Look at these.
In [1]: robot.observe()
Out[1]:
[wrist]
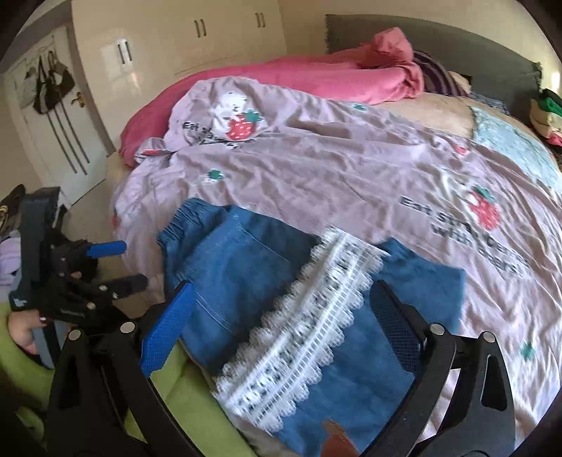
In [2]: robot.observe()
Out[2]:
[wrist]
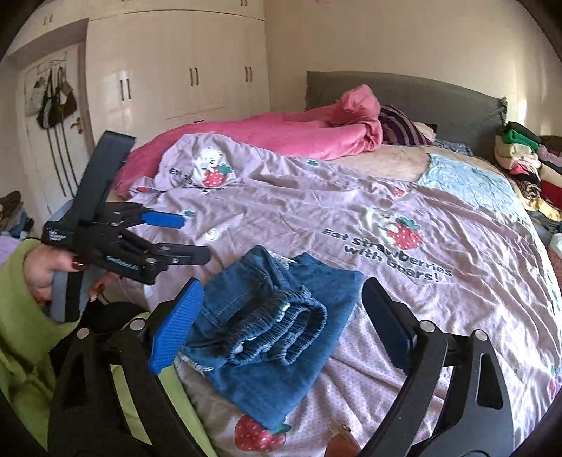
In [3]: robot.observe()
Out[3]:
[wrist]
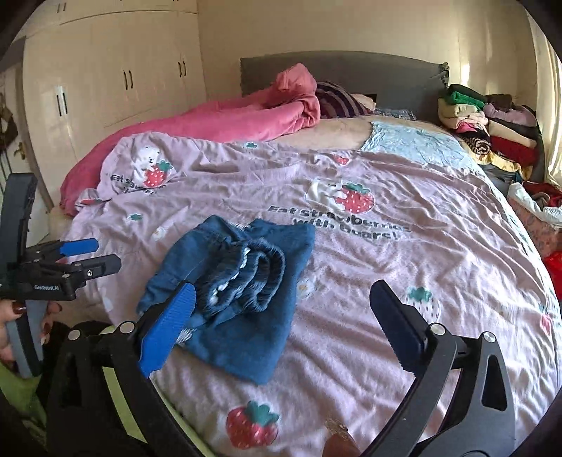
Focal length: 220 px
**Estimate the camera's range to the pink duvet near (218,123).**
The picture puts the pink duvet near (218,123) at a depth of 78.6 cm.

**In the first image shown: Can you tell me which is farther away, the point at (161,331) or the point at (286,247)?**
Between the point at (161,331) and the point at (286,247), the object deeper in the scene is the point at (286,247).

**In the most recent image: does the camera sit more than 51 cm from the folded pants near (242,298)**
Nope.

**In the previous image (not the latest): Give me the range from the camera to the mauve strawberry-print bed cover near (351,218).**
The mauve strawberry-print bed cover near (351,218) is at a depth of 45.5 cm.

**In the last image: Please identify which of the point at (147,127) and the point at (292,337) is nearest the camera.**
Of the point at (147,127) and the point at (292,337), the one in front from the camera's view is the point at (292,337).

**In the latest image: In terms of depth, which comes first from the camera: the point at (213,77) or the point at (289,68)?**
Comparing how far the point at (213,77) and the point at (289,68) are from the camera, the nearer is the point at (289,68).

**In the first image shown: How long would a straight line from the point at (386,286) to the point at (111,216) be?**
From the point at (386,286) to the point at (111,216) it is 56.1 cm.

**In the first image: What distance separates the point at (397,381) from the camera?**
The camera is separated from the point at (397,381) by 12.9 cm.

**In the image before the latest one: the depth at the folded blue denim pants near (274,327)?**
From the lens, the folded blue denim pants near (274,327) are about 20.7 cm away.

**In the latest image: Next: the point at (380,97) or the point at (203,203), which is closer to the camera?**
Comparing the point at (380,97) with the point at (203,203), the nearer to the camera is the point at (203,203).

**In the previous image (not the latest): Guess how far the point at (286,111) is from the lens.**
In camera coordinates, the point at (286,111) has a depth of 264.0 cm.

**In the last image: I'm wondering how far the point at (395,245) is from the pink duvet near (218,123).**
Straight-line distance, the pink duvet near (218,123) to the point at (395,245): 78.1 cm.

